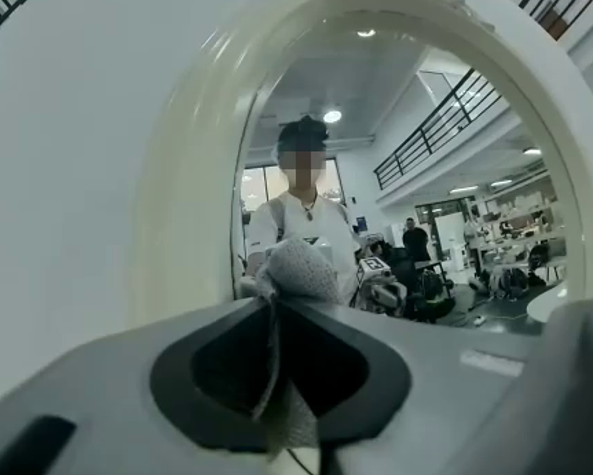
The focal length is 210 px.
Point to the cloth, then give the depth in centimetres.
(x=297, y=266), 11.4 centimeters
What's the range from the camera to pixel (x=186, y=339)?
Pixel (x=186, y=339) sits about 6.8 centimeters away.
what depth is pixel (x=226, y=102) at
About 10.7 centimeters.
